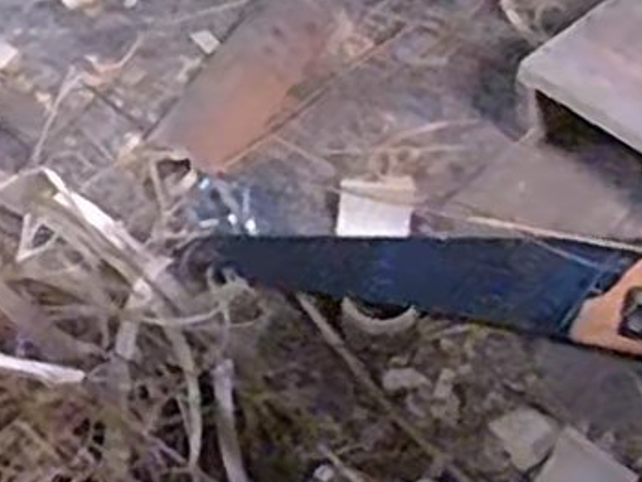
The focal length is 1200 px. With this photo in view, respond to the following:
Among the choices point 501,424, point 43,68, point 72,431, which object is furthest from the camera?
point 43,68

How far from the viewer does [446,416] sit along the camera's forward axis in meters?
0.90

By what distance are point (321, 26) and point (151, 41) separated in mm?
170

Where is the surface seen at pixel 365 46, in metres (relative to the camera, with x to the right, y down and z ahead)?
(0.042, -0.186, 1.162)

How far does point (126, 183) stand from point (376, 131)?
234 millimetres

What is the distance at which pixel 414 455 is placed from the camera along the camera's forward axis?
88.6 centimetres

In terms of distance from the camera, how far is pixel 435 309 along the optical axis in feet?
3.09

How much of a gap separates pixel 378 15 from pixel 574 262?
37.3 centimetres

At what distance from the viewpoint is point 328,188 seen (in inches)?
41.22

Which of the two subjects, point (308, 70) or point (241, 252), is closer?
point (241, 252)

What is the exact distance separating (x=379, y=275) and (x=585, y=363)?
6.84 inches

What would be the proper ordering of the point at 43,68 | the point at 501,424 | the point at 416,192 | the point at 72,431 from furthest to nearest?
the point at 43,68 → the point at 416,192 → the point at 501,424 → the point at 72,431

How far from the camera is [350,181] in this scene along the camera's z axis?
3.458 feet

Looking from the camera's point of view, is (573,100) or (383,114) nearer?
(573,100)

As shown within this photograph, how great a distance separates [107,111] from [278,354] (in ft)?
1.09

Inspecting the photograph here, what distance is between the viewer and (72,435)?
2.376 ft

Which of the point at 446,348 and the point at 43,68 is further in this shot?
the point at 43,68

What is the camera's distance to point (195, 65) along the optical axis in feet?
3.79

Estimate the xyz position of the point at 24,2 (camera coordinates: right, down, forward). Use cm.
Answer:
(-30.4, -24.4, 122.2)

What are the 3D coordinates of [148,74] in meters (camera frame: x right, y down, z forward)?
(-0.168, -0.161, 1.159)

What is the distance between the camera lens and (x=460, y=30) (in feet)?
3.85

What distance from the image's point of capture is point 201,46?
118.6cm

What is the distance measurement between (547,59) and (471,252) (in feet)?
0.58
